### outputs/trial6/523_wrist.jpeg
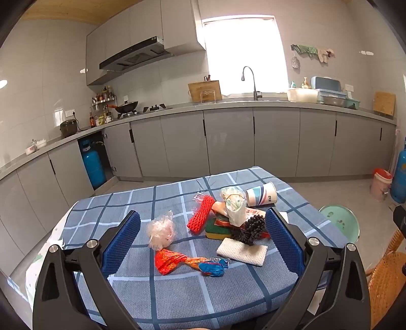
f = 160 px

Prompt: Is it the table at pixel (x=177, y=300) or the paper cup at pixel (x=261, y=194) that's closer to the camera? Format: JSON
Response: {"answer": "table"}

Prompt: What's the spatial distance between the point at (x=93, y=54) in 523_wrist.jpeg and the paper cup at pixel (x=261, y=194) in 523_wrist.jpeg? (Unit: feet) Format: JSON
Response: {"answer_ft": 8.9}

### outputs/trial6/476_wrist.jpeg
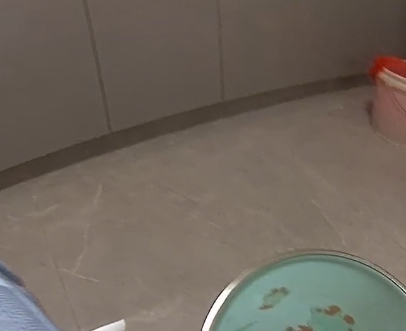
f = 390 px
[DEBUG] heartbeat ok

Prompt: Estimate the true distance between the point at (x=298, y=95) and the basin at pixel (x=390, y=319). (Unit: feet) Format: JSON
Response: {"answer_ft": 4.2}

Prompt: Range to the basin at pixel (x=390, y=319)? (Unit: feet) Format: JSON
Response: {"answer_ft": 1.0}

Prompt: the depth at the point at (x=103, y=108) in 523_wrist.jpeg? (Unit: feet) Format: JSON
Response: {"answer_ft": 6.6}

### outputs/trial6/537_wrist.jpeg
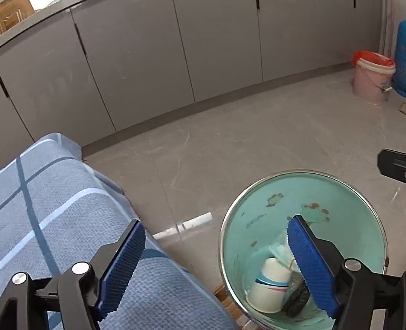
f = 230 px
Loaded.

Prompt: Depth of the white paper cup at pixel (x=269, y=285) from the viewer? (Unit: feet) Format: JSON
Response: {"answer_ft": 1.1}

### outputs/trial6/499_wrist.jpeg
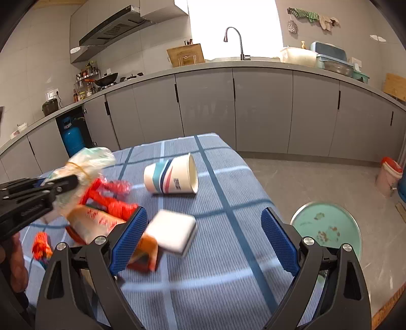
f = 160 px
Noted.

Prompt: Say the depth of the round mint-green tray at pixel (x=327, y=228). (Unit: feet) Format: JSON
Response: {"answer_ft": 1.1}

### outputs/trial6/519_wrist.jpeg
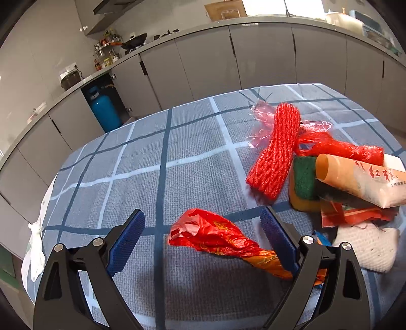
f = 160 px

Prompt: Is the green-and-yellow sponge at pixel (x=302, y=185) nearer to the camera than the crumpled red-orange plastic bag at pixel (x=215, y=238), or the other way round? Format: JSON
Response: {"answer": "crumpled red-orange plastic bag"}

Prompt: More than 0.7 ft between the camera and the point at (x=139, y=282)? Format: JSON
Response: {"answer": false}

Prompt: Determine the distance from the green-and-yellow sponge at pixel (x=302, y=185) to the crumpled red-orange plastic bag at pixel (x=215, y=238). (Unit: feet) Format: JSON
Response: {"answer_ft": 0.3}

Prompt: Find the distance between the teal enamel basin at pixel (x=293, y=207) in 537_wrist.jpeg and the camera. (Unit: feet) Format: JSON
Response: {"answer_ft": 1.2}

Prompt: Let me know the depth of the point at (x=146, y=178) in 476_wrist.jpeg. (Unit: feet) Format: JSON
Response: {"answer_ft": 3.7}

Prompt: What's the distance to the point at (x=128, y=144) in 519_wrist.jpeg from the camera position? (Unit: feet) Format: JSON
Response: {"answer_ft": 1.0}

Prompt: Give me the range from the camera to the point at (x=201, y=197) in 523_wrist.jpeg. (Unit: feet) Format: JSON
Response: {"answer_ft": 1.5}

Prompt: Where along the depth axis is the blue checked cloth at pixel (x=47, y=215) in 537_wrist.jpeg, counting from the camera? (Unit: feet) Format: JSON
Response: {"answer_ft": 0.7}

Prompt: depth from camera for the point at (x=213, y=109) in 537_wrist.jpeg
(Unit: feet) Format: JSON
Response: {"answer_ft": 4.1}

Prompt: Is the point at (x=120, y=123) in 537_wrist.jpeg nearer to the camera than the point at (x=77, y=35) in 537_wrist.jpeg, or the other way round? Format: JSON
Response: {"answer": "point at (x=77, y=35) in 537_wrist.jpeg"}

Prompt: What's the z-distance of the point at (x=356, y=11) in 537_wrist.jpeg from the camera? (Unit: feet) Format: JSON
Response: {"answer_ft": 3.5}

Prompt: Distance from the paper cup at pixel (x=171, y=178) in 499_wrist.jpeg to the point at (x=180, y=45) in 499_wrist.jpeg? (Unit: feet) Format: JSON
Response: {"answer_ft": 5.6}

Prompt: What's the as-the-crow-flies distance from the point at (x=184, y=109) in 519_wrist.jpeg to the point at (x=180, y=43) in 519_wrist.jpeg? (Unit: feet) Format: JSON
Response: {"answer_ft": 3.2}

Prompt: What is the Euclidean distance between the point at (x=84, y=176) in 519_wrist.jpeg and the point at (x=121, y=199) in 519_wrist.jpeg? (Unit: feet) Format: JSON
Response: {"answer_ft": 0.6}

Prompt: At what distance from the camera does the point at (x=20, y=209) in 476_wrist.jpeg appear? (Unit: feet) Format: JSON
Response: {"answer_ft": 3.3}

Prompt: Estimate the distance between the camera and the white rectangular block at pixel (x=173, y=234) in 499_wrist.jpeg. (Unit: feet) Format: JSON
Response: {"answer_ft": 0.6}

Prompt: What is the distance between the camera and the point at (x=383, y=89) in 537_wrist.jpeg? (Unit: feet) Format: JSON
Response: {"answer_ft": 3.2}

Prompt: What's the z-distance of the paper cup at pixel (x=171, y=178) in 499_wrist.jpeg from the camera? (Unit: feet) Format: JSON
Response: {"answer_ft": 0.8}

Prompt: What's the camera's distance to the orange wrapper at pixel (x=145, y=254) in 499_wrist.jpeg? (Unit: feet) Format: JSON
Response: {"answer_ft": 0.5}

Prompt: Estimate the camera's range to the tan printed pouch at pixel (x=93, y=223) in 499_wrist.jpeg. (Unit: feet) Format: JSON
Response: {"answer_ft": 0.5}

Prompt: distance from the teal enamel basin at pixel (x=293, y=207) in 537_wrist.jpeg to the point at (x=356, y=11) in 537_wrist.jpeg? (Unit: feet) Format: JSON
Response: {"answer_ft": 5.2}

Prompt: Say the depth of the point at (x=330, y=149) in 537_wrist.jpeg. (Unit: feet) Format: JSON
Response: {"answer_ft": 2.9}

